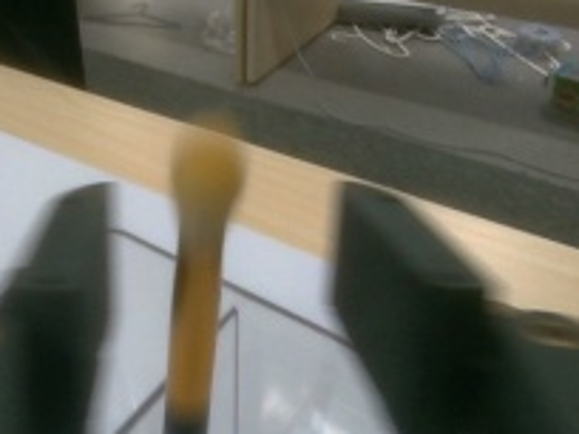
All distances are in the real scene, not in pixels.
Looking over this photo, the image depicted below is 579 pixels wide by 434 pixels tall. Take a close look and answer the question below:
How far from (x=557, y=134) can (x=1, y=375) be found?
174.4cm

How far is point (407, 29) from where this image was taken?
2.100 metres

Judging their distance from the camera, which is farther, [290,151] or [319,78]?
[319,78]

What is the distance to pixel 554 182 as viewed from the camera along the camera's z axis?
151.0 centimetres

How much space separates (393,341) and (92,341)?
0.038 meters

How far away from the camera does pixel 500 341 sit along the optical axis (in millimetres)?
74

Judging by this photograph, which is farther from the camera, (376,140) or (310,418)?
(376,140)

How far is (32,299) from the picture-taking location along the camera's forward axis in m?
0.068

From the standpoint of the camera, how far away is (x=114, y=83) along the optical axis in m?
1.790

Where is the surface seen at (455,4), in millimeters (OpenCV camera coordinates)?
(355, -470, 1427)

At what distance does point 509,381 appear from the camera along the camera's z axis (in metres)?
0.069

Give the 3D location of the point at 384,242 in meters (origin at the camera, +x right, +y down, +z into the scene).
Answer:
(0.012, 0.003, 0.083)

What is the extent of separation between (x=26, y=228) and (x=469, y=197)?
1.266 meters

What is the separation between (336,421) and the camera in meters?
0.230

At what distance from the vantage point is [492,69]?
186.9cm

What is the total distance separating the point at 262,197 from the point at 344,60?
1621mm

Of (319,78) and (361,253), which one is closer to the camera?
(361,253)

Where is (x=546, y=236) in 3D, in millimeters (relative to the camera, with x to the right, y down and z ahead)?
(510, 38, 1380)

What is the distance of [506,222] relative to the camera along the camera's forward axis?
1.402 meters

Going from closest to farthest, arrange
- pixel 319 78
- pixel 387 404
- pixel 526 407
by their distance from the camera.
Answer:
pixel 526 407 → pixel 387 404 → pixel 319 78

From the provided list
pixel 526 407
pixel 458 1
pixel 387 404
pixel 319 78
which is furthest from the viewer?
pixel 319 78

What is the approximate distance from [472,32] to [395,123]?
60.6cm

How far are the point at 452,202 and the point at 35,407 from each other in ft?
4.653
